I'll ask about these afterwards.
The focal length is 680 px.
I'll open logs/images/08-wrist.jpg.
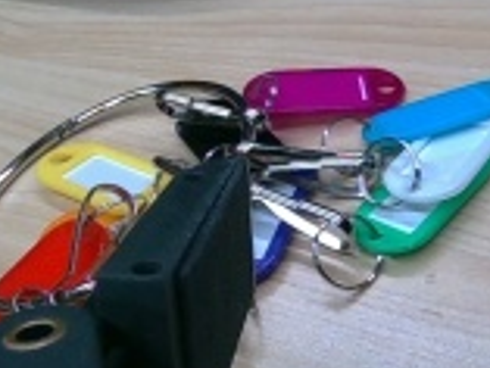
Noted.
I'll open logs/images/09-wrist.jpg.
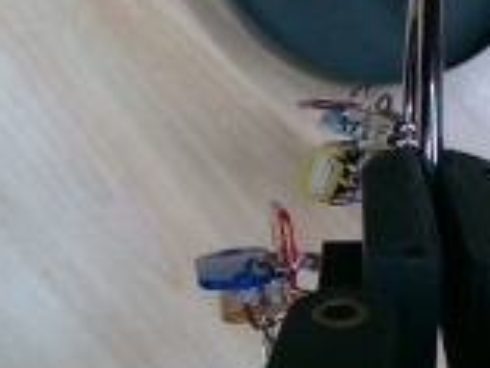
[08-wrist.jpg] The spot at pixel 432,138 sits 6.9 inches from the camera.
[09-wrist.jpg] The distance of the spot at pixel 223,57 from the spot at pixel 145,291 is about 4.3 inches.
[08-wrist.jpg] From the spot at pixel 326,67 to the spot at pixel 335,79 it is 0.7 inches.
